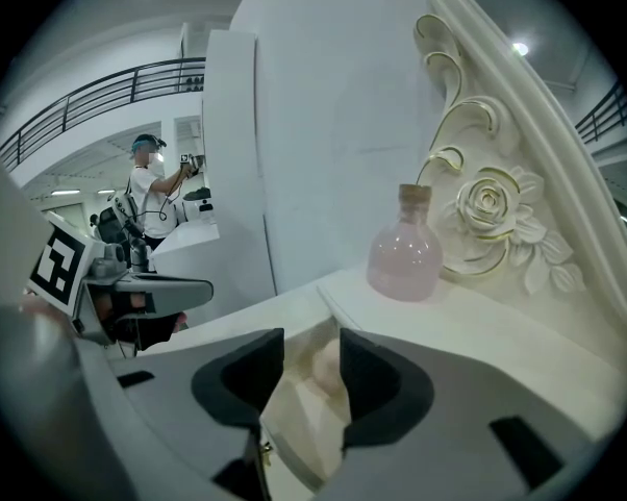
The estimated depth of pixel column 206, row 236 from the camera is 71.5 centimetres.
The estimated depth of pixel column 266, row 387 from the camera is 6.9 centimetres.
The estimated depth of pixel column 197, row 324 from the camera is 71.0 centimetres.
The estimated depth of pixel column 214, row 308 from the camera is 75.3 centimetres.
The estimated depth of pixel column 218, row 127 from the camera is 52.8 centimetres.
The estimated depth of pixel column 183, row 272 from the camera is 62.0 centimetres.
